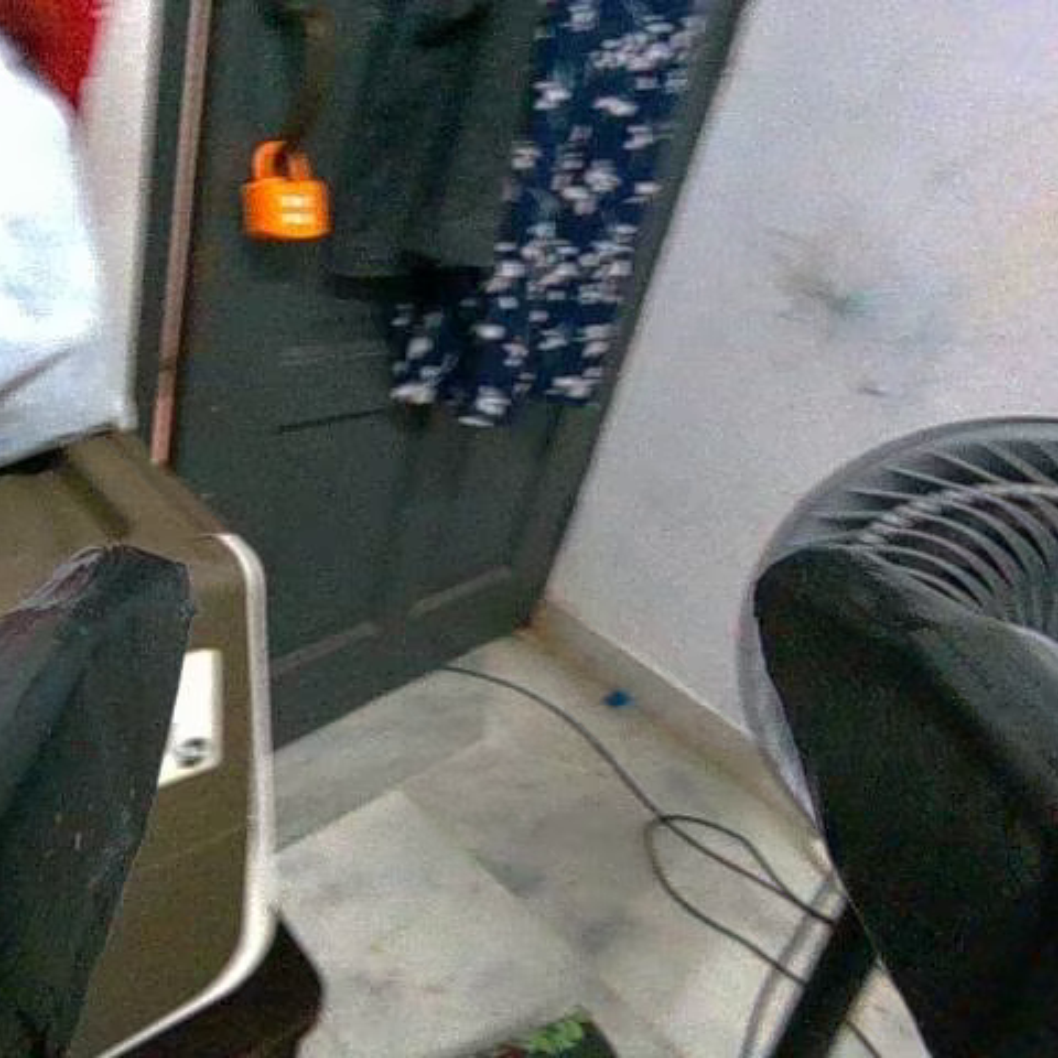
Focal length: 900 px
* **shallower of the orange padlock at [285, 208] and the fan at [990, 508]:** The fan.
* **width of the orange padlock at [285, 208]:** 7cm.
